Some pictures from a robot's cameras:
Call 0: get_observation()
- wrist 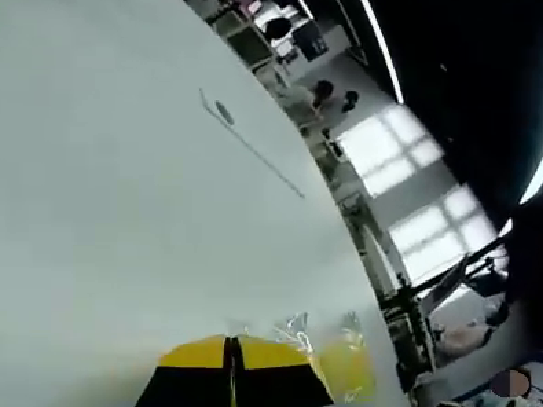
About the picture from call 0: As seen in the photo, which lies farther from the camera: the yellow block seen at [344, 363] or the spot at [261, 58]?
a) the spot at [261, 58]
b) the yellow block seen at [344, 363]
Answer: a
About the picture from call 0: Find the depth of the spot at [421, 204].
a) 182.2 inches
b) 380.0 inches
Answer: a
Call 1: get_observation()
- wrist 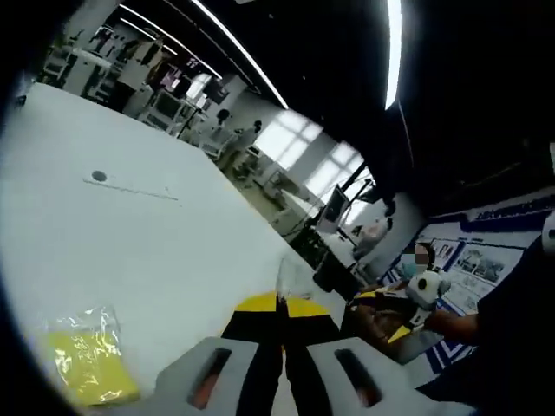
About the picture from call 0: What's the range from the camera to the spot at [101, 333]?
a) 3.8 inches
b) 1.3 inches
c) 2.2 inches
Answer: a
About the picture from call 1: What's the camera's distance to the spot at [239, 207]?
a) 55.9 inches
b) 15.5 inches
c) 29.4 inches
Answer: c
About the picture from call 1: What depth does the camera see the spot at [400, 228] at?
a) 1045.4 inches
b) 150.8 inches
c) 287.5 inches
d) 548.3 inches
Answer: b
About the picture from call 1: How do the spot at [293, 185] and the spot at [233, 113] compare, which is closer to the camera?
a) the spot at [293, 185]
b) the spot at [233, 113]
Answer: a
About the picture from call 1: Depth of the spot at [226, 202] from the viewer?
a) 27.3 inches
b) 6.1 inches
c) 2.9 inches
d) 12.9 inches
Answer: a
